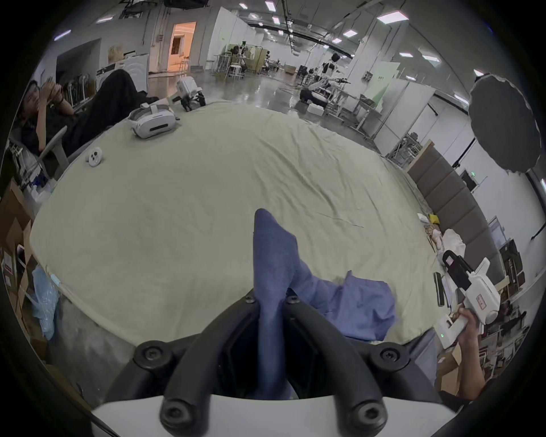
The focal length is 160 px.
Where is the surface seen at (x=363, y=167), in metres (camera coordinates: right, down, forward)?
(0.473, -0.270, 0.731)

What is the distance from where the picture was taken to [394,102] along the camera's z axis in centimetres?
208.7

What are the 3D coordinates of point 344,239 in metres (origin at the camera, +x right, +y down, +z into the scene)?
(0.191, 0.054, 0.404)

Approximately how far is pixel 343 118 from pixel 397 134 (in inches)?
74.89

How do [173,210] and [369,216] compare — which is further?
[369,216]

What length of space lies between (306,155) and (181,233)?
525mm

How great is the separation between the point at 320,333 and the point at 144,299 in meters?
0.291

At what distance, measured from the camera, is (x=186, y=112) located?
601 millimetres

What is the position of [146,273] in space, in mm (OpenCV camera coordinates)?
(-229, 98, 222)

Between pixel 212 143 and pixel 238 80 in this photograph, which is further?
pixel 238 80

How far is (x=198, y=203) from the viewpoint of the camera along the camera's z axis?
13.33 inches

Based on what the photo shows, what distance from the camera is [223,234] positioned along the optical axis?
0.316m

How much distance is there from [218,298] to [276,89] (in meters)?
5.031

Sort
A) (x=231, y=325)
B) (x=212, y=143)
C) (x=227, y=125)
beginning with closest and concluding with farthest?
(x=231, y=325) < (x=212, y=143) < (x=227, y=125)

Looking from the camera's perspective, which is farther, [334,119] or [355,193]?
[334,119]

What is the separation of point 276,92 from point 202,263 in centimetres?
461.6

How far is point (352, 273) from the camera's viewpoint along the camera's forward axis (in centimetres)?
34.8

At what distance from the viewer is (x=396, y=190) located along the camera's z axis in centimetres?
72.8

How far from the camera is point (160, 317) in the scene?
19.0cm

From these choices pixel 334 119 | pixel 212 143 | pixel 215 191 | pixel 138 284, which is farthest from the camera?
pixel 334 119

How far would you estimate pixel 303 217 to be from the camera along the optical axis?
403 millimetres

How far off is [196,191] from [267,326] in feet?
1.157

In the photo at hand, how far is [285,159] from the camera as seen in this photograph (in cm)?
53.5
